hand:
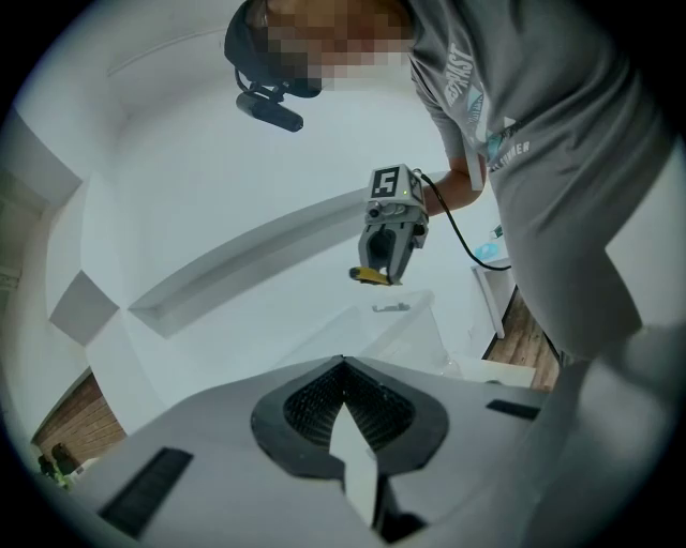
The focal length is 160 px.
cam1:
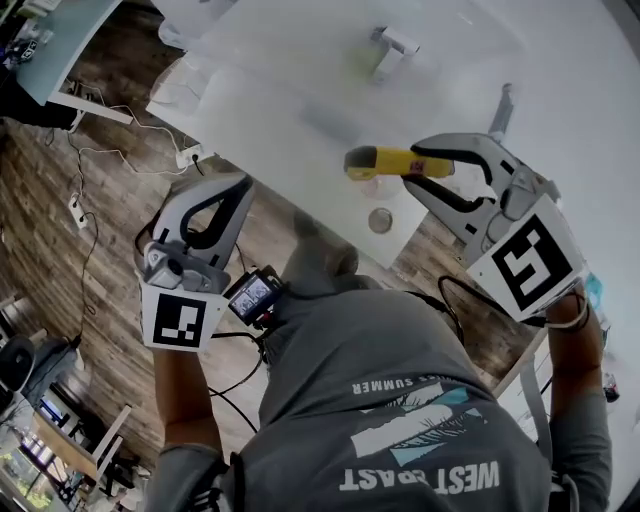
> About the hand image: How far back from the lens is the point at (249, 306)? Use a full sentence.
The z-distance from the camera to the point at (249, 306) is 0.600 m.
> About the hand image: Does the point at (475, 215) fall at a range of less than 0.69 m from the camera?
no
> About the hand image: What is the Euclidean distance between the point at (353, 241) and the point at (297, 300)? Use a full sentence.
A straight line from the point at (353, 241) to the point at (297, 300) would be 0.376 m long.
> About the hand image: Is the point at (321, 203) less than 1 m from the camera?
yes
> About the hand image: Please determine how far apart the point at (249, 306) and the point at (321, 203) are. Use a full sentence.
In the real scene, the point at (249, 306) and the point at (321, 203) are separated by 0.504 m, point to point.
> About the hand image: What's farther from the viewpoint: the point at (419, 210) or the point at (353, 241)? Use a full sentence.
Given the point at (419, 210) and the point at (353, 241), the farther one from the lens is the point at (353, 241).
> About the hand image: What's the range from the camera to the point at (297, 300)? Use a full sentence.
Relative to the camera, the point at (297, 300) sits at a depth of 0.661 m.
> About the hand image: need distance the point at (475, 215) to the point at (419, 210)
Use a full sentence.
The vector from the point at (475, 215) to the point at (419, 210) has a length of 1.445 m.
